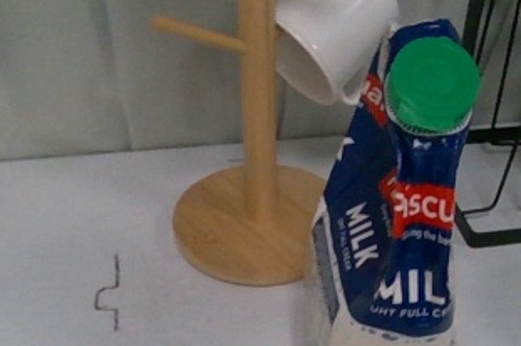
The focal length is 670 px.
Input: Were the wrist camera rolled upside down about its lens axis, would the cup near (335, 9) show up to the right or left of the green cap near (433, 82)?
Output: right
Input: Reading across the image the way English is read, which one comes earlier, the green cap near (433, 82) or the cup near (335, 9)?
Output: the cup
